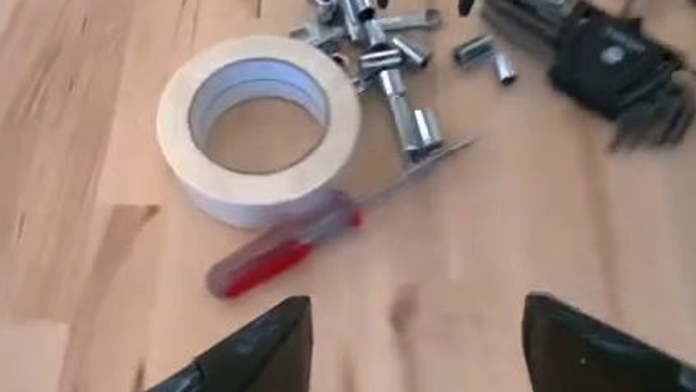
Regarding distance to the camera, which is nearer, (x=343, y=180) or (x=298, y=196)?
(x=298, y=196)

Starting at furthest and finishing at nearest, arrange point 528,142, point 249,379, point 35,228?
point 528,142 > point 35,228 > point 249,379

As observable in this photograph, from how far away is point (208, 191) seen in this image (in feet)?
0.955

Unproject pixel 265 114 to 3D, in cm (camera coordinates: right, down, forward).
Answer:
(-5.4, -5.3, 35.8)

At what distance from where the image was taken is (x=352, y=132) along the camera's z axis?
0.310m

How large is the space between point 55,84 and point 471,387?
1.060 feet

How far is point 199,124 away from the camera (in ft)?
1.084

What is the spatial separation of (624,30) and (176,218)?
0.323 meters

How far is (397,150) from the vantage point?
1.148 ft

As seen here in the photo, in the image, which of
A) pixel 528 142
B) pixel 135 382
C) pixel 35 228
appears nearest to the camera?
pixel 135 382

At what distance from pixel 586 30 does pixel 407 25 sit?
4.89 inches

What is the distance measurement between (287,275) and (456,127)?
150 mm

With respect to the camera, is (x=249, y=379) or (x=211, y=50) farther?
(x=211, y=50)

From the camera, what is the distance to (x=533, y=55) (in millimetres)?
390

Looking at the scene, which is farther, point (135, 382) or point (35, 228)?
point (35, 228)

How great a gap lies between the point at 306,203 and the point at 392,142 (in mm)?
82

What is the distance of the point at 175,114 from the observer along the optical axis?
12.23 inches

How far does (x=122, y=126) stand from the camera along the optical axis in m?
0.349

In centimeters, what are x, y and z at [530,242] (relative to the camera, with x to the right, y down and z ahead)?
(11.3, 2.9, 32.4)

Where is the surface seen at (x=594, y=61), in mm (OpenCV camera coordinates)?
(168, -91, 363)

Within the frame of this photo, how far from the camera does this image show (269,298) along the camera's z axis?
30.2 cm

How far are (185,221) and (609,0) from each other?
35.7 cm

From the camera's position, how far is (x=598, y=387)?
0.250 feet
